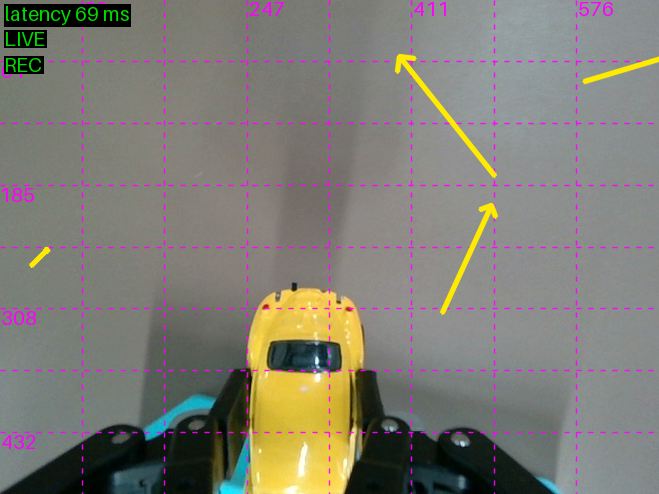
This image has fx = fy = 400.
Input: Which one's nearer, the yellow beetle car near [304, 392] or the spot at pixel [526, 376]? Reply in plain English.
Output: The yellow beetle car near [304, 392] is closest.
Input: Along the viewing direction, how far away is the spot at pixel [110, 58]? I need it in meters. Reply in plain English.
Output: Close to 0.315 m.
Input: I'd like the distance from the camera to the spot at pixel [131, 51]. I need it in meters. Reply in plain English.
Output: Around 0.313 m.
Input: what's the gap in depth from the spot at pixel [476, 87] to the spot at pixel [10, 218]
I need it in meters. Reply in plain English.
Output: Looks like 0.059 m.
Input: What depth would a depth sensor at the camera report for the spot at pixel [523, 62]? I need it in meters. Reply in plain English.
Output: About 0.277 m.
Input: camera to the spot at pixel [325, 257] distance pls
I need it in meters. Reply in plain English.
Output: Maybe 0.309 m.
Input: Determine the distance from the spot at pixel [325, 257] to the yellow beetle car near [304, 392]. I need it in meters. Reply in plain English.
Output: Straight line: 0.177 m.
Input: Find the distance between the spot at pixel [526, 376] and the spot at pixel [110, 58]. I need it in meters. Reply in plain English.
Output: 0.409 m or so.
